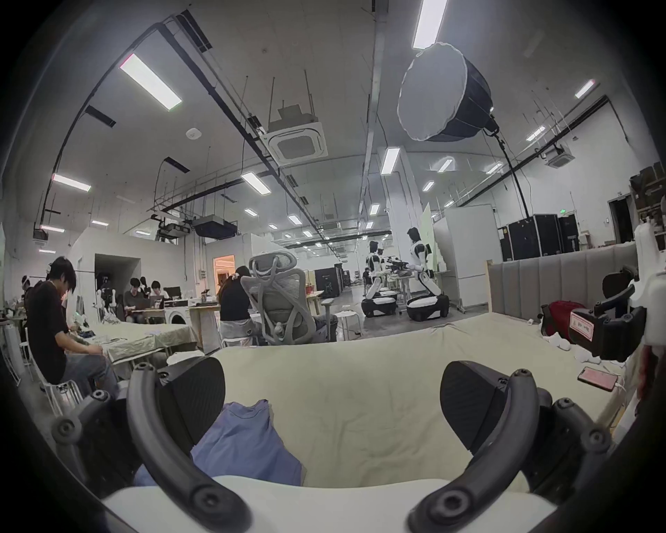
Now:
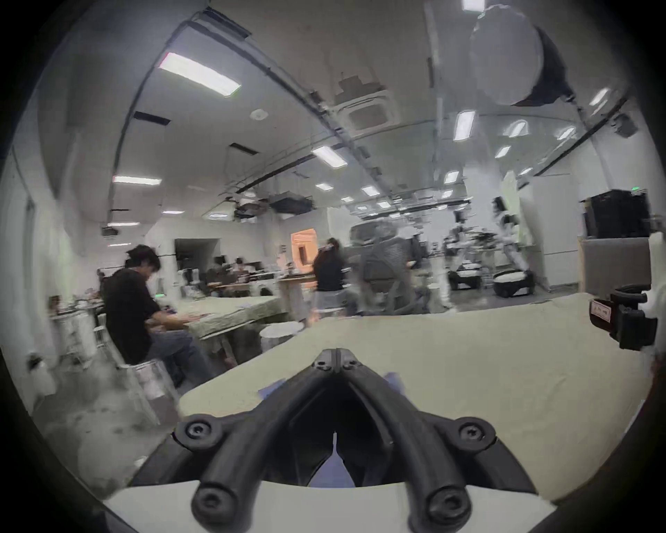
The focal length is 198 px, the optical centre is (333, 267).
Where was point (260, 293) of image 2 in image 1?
[172, 320]
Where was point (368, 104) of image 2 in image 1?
[298, 135]
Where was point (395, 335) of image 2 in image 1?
[285, 364]
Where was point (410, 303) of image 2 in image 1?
[308, 332]
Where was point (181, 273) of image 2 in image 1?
[99, 293]
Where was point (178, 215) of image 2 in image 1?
[104, 227]
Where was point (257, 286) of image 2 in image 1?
[169, 313]
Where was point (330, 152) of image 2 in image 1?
[256, 179]
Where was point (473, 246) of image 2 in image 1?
[390, 274]
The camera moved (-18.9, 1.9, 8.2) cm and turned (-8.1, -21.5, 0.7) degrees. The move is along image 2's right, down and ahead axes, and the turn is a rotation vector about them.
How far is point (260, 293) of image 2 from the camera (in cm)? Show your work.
In image 1: (172, 320)
Lens distortion: too large to triangulate
Depth by eye ≈ 281.9 cm
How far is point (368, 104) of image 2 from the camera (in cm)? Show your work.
In image 1: (298, 135)
Lens distortion: too large to triangulate
Depth by eye ≈ 236.8 cm
